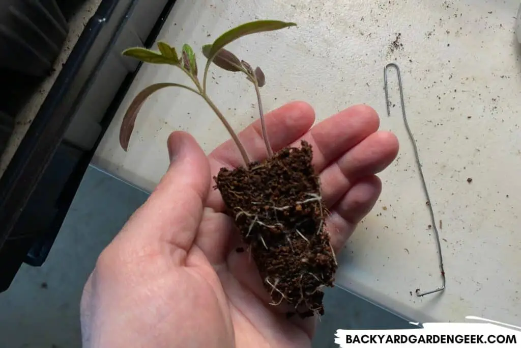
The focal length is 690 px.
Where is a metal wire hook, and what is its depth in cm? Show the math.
Pixel: (421, 175)
Opposite edges: (391, 62), (442, 289)
Apparent size = sqrt((442 - 391)^2 + (289 - 62)^2) = 233 px
Real size ≈ 12.8 cm
Depth = focal length * real size / apparent size = 690 * 12.8 / 233 = 37.9 cm
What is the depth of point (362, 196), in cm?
35.4
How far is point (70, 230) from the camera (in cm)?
48.0
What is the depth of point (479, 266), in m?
0.383
